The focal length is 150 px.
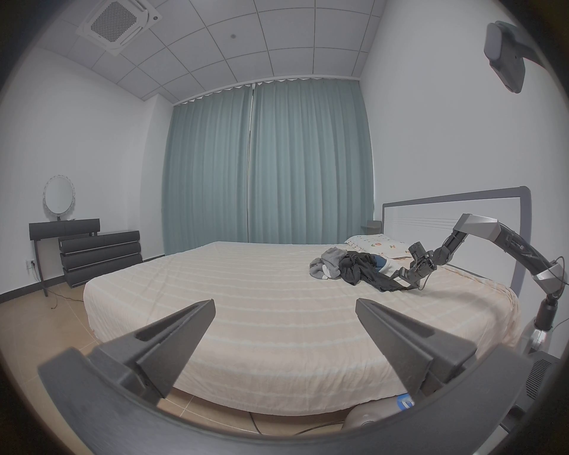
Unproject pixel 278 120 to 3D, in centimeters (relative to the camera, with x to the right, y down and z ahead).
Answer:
(-7.3, -150.4, 190.1)

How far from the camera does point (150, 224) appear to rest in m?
2.014

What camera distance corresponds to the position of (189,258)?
1.018 m

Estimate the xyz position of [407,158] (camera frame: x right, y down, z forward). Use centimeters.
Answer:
(110.4, -60.9, 106.5)

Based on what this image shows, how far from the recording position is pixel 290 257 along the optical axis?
1125mm

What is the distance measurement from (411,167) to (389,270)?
99.1cm

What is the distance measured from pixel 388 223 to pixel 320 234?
831 mm

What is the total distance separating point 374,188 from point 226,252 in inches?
75.81

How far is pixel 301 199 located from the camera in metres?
1.953

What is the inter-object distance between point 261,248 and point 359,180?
1.516 m

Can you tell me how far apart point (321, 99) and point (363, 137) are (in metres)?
0.827

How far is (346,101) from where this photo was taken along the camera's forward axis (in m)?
1.762

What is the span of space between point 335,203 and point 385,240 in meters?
0.847

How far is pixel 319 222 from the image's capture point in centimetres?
194.9

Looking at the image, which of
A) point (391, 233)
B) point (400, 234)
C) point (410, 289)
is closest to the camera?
point (410, 289)

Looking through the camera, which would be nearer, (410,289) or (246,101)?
(410,289)

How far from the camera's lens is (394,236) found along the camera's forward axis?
1.294m

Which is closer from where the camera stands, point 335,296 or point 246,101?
point 335,296

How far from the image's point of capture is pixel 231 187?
6.713 ft

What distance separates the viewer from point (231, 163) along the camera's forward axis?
2021mm

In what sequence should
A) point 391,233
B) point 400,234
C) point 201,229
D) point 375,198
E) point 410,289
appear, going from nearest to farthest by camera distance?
point 410,289
point 400,234
point 391,233
point 375,198
point 201,229

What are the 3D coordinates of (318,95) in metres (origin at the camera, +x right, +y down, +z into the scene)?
(0.508, -1.942, 1.802)
